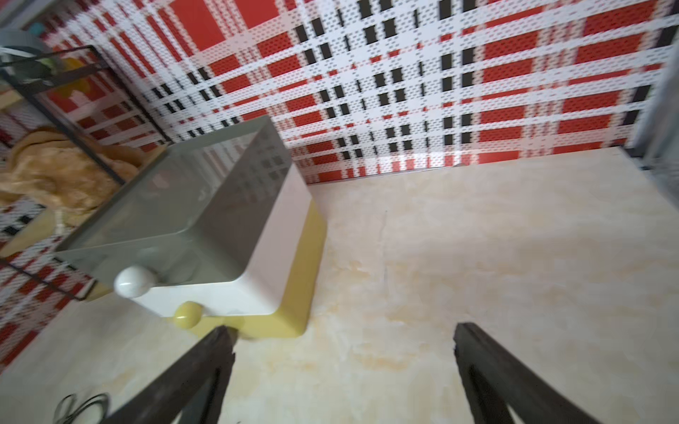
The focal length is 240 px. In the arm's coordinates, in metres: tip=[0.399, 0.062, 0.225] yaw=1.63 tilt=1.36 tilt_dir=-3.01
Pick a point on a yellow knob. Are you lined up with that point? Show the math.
Yellow knob: pixel (189, 311)
Going straight down, the gripper lands: below the image
Error right in the image ≈ -0.216 m
Error up in the image ≈ 0.097 m
Image right, in the arm's axes = (cos(yaw), sin(yaw)) = (cos(1.63), sin(1.63)) = (-0.059, 0.998)
Image up, in the arm's axes = (-sin(yaw), cos(yaw)) = (-0.998, -0.059)
Move = error right * image right + error up * image up = -0.216 * (-0.059, 0.998) + 0.097 * (-0.998, -0.059) = (-0.084, -0.221) m
Target = tip + move = (0.399, 0.062) + (-0.084, -0.221) = (0.315, -0.159) m
Distance to move = sqrt((-0.084)^2 + (-0.221)^2) = 0.236 m
Lined up (within 0.02 m)? 0.236 >= 0.02, so no
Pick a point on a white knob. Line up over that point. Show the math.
White knob: pixel (135, 280)
Going straight down, the gripper lands: below the image
Error right in the image ≈ -0.218 m
Error up in the image ≈ 0.091 m
Image right, in the arm's axes = (cos(yaw), sin(yaw)) = (cos(1.63), sin(1.63)) = (-0.059, 0.998)
Image up, in the arm's axes = (-sin(yaw), cos(yaw)) = (-0.998, -0.059)
Move = error right * image right + error up * image up = -0.218 * (-0.059, 0.998) + 0.091 * (-0.998, -0.059) = (-0.078, -0.223) m
Target = tip + move = (0.399, 0.062) + (-0.078, -0.223) = (0.321, -0.161) m
Distance to move = sqrt((-0.078)^2 + (-0.223)^2) = 0.236 m
Lined up before moving (within 0.02 m)? 0.236 >= 0.02, so no
